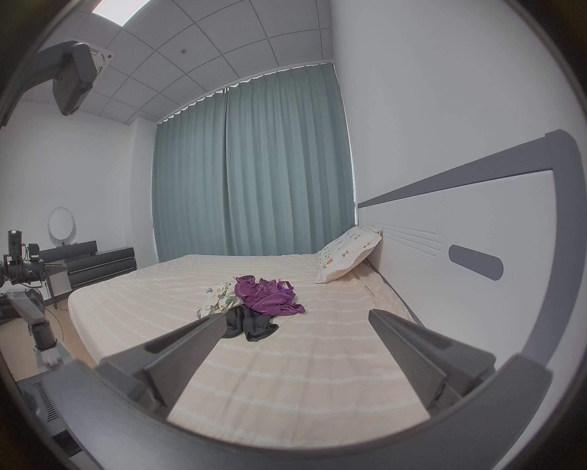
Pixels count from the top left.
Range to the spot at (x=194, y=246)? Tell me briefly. From where the picture was taken, the spot at (x=194, y=246) is about 221.0cm away.
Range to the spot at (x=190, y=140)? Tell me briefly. From where the picture was taken, the spot at (x=190, y=140) is about 201.0cm away.
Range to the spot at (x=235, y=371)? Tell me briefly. From where the picture was taken, the spot at (x=235, y=371) is about 31.1cm away.
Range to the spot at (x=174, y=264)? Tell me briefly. From where the picture was taken, the spot at (x=174, y=264) is about 135.6cm away.
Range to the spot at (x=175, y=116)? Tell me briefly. From where the picture was taken, the spot at (x=175, y=116) is about 203.3cm away.
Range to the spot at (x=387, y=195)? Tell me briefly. From where the picture was taken, the spot at (x=387, y=195) is about 68.8cm away.
